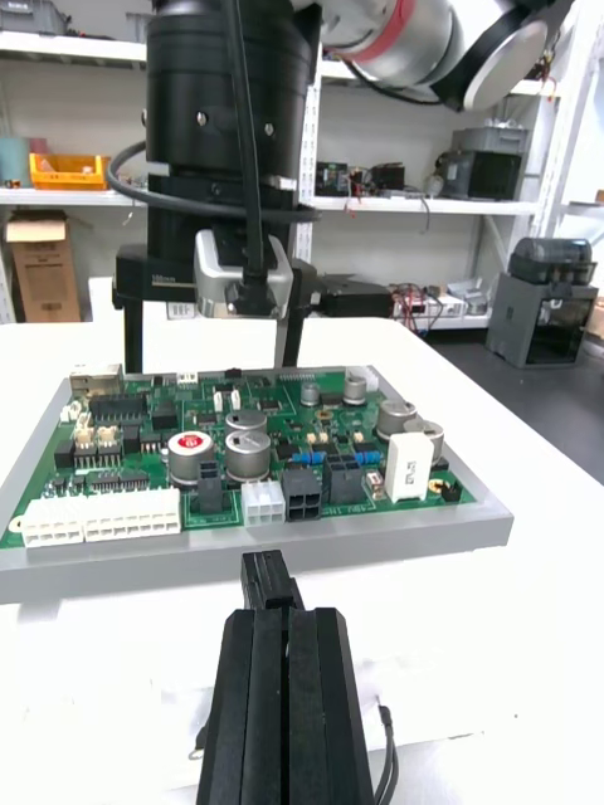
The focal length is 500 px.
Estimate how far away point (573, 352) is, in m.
2.636
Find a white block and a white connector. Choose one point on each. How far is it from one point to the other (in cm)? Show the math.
White block: pixel (409, 462), depth ≈ 18.7 cm
White connector: pixel (261, 501), depth ≈ 17.8 cm
Gap across the image ≈ 5.7 cm
Depth gap = 18.7 - 17.8 = 0.9 cm
Distance = √(gap across the image² + depth gap²) = √(5.7² + 0.9²) = 5.8 cm
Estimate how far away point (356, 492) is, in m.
0.196
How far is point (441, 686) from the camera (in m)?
0.283
